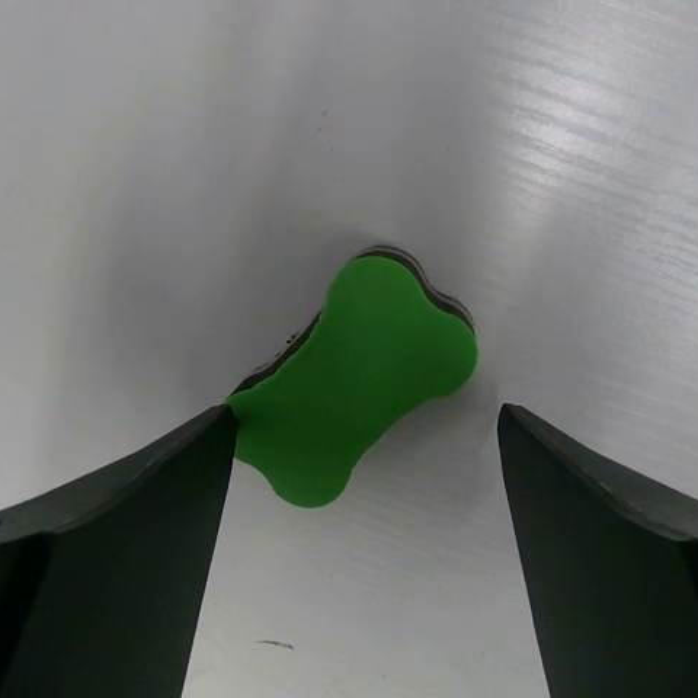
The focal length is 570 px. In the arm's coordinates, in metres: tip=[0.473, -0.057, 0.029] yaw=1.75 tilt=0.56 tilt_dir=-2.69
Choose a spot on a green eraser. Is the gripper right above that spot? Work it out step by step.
Green eraser: at (361, 371)
Where the gripper would land: (365, 421)
Gap right in the image ≈ 0.000 m
Gap up in the image ≈ 0.014 m
Image right, in the arm's axes = (cos(yaw), sin(yaw)) = (cos(1.75), sin(1.75)) = (-0.178, 0.984)
Image up, in the arm's axes = (-sin(yaw), cos(yaw)) = (-0.984, -0.178)
Move = gap right × image right + gap up × image up = 0.000 × (-0.178, 0.984) + 0.014 × (-0.984, -0.178) = (-0.014, -0.002) m
Target = tip + move = (0.473, -0.057) + (-0.014, -0.002) = (0.459, -0.059) m
Distance to move = √((-0.014)² + (-0.002)²) = 0.014 m
Lined up (within 0.02 m)? 0.014 < 0.02, so yes
